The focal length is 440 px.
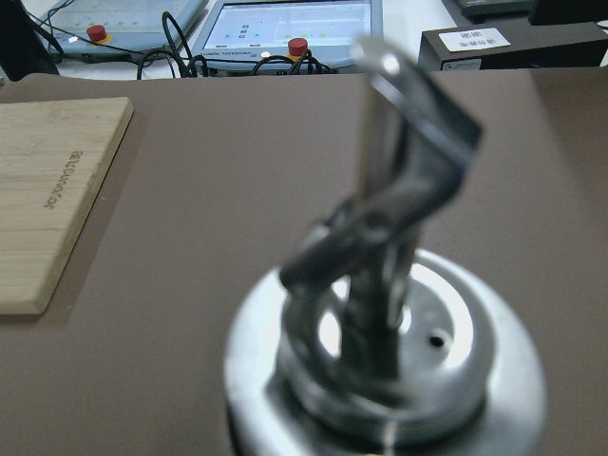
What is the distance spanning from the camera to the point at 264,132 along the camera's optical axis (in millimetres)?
418

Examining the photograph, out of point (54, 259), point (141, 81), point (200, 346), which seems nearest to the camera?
point (200, 346)

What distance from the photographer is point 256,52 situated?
664 millimetres

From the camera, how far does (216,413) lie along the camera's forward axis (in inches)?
9.95

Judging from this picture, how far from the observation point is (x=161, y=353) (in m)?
0.279

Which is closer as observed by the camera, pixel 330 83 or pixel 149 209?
pixel 149 209

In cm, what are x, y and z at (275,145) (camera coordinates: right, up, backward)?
(-2.7, 7.4, -40.4)

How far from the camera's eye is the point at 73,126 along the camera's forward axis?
415 mm

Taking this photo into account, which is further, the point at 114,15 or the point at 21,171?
the point at 114,15

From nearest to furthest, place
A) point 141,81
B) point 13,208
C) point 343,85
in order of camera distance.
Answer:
point 13,208 < point 343,85 < point 141,81

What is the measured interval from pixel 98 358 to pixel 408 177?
0.803 feet

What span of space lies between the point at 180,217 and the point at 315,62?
30.4 centimetres

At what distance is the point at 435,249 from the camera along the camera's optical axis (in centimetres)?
31.8

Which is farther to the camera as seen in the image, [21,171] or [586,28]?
[586,28]

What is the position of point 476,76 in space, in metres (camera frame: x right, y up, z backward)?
(0.177, 0.155, -0.454)

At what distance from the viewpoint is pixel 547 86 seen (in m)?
0.435

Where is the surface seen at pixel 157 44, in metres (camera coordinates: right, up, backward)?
(-0.235, 0.290, -0.698)

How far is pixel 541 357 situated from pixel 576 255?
0.088 meters

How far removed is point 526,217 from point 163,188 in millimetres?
293

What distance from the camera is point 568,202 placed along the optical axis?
1.109 feet

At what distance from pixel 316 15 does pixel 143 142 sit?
17.57 inches

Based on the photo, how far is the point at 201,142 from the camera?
1.358 ft

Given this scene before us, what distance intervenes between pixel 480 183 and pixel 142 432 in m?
0.299
